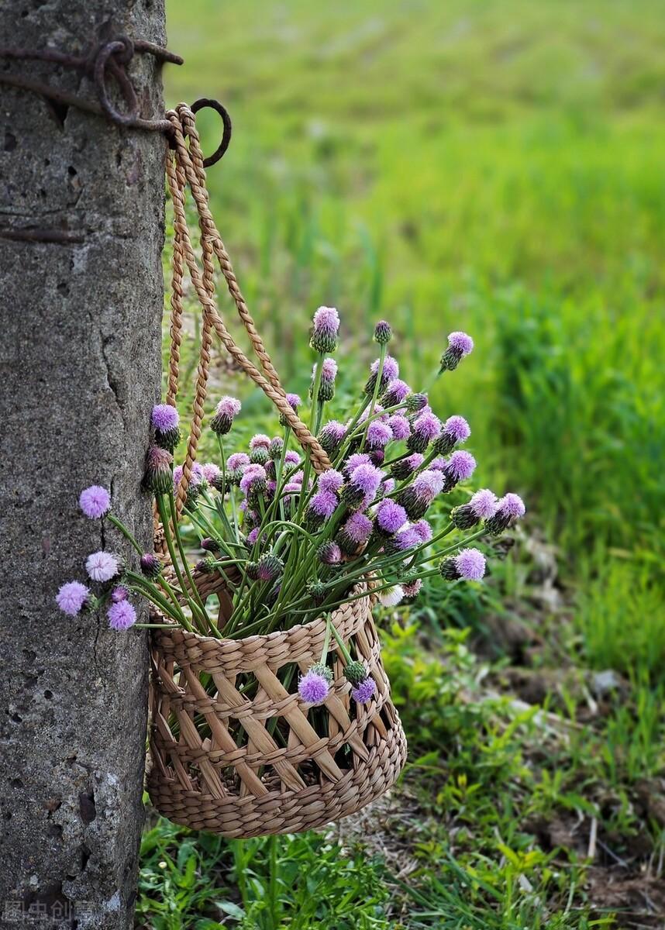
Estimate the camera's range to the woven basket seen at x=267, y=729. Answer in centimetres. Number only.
113.2
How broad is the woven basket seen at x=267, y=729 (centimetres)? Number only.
19.5
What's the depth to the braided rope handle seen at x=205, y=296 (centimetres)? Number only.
110.6
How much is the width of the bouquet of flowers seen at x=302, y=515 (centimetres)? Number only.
33.1
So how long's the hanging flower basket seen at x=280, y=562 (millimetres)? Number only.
541
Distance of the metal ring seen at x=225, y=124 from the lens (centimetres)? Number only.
116.8
